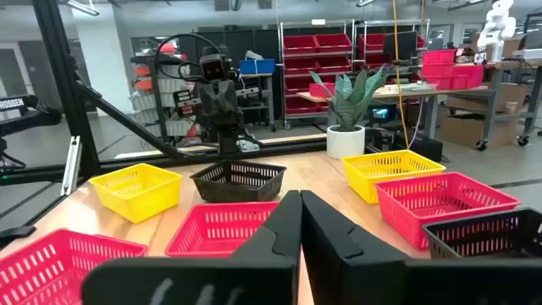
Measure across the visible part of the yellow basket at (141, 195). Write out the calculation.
Actual span: about 15.6 cm
Edges: (102, 204), (180, 180)
Span in the image = sqrt((180 - 102)^2 + (204 - 180)^2) = 82 px
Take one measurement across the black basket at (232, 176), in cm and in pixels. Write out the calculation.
Actual span: about 16.1 cm
Edges: (194, 181), (281, 181)
Span in the image = 281 - 194 = 87 px
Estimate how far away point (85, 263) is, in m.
0.344
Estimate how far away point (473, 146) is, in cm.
313.3
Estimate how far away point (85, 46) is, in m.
4.793
